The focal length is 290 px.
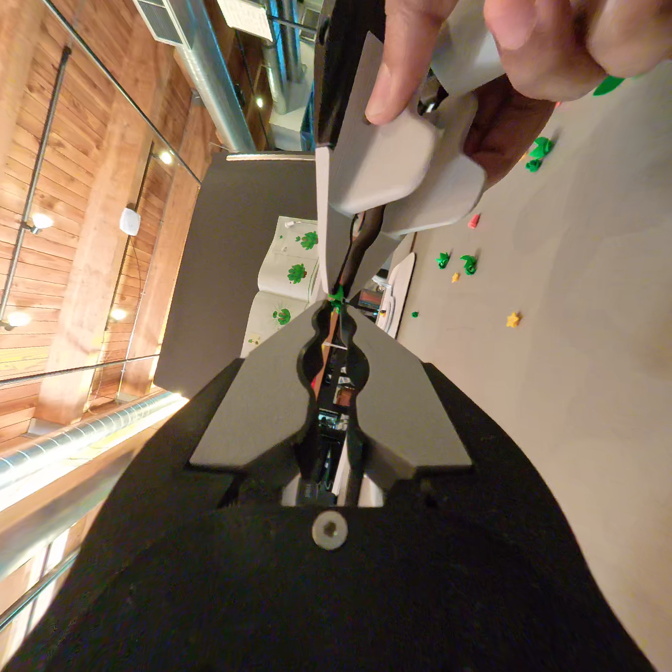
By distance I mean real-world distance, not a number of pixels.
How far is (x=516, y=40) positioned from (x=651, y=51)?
35mm

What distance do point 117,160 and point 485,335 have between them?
13.380 feet

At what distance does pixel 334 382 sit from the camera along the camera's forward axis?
1889 millimetres

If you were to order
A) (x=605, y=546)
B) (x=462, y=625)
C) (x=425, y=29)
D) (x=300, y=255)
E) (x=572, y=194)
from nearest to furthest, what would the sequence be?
(x=462, y=625), (x=425, y=29), (x=605, y=546), (x=572, y=194), (x=300, y=255)

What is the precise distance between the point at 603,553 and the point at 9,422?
4242mm

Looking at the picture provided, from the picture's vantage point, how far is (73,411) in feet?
10.026

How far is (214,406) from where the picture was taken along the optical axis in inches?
3.10

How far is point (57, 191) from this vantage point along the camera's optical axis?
2653mm

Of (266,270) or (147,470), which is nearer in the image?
(147,470)

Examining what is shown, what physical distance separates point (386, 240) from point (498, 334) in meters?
0.113

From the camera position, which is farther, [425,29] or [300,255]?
[300,255]

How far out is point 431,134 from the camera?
9.3 cm

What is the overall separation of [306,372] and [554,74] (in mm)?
111

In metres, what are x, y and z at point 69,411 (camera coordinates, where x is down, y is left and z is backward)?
(0.786, 2.774, -3.049)

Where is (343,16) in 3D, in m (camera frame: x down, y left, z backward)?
(-0.114, -0.003, -0.102)

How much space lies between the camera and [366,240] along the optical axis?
0.486 feet

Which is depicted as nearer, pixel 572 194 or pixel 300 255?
pixel 572 194

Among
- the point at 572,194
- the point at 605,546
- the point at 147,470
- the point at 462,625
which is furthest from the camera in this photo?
the point at 572,194

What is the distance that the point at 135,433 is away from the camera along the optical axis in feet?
12.733

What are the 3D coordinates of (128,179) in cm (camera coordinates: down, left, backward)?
(-163.8, 215.9, -301.0)

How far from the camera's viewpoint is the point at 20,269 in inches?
99.18

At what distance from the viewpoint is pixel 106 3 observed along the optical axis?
2.609 metres

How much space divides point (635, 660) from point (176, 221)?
16.884 ft
